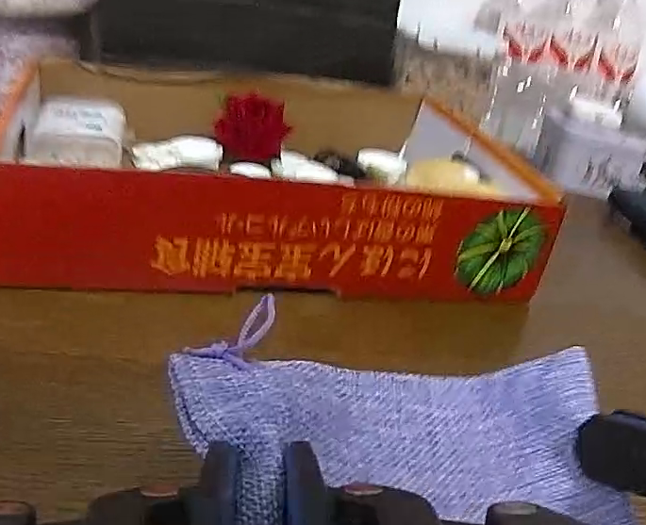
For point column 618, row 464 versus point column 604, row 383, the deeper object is point column 604, row 383.
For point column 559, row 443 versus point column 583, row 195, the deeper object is point column 583, row 195.
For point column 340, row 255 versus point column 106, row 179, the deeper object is point column 340, row 255.
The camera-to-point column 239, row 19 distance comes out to 573 millimetres.
